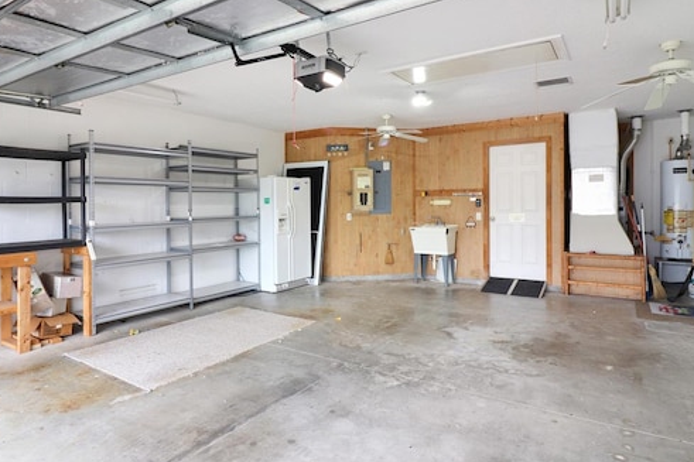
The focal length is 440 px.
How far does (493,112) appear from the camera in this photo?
20.8 ft

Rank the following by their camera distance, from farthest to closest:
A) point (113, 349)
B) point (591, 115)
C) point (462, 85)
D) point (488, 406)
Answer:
point (591, 115)
point (462, 85)
point (113, 349)
point (488, 406)

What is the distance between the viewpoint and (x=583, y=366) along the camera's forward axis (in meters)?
3.69

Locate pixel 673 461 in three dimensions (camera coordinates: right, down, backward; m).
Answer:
(1.67, 1.18, -2.39)

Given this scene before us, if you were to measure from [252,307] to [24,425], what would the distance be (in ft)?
10.3

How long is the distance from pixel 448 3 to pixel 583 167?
179 inches

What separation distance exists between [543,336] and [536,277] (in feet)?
8.45

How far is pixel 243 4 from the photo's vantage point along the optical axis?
90.4 inches

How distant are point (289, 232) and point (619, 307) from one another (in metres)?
4.47

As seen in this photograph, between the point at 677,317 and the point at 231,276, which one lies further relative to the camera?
the point at 231,276

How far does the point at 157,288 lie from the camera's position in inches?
218

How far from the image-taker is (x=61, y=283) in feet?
13.8

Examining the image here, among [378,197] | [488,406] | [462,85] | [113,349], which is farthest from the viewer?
[378,197]

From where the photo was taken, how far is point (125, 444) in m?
2.40

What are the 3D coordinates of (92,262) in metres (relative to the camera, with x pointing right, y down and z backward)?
(-2.60, 0.32, -4.31)

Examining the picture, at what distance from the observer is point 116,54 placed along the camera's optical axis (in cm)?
300

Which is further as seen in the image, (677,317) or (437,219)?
(437,219)

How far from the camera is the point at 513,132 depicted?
691cm

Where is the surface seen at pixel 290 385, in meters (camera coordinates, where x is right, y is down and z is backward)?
(-0.43, 1.14, -3.25)

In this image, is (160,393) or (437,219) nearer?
(160,393)

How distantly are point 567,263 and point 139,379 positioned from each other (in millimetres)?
5787

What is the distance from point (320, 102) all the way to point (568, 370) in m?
3.89

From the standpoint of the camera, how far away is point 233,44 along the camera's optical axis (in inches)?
107
